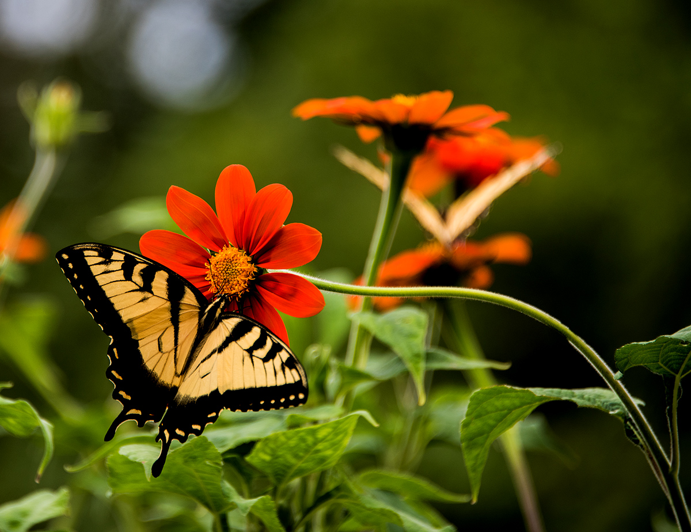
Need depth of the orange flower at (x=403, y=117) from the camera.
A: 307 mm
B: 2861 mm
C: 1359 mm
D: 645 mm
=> A: 307 mm
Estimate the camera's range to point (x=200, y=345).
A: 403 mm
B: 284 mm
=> B: 284 mm
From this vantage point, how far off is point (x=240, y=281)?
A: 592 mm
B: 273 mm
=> B: 273 mm
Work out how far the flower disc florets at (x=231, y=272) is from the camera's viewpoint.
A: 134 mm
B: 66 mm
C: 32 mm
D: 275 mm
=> D: 275 mm
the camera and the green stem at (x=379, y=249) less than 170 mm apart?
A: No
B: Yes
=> A: No
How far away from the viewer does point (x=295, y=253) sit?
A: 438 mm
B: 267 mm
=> B: 267 mm
